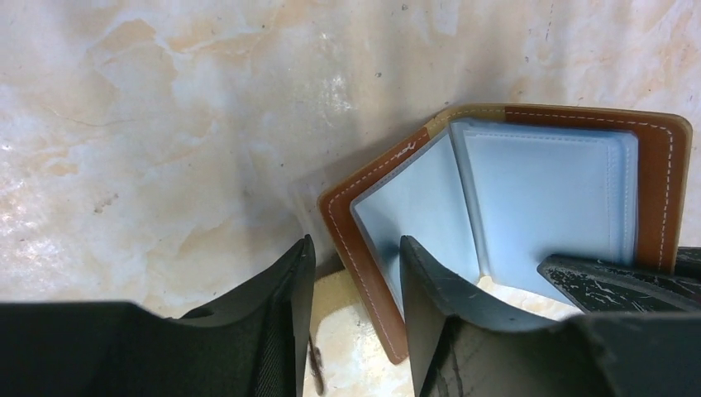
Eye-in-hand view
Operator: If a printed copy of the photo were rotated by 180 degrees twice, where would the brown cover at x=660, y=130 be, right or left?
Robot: right
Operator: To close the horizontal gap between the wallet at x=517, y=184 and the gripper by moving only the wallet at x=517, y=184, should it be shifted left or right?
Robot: left
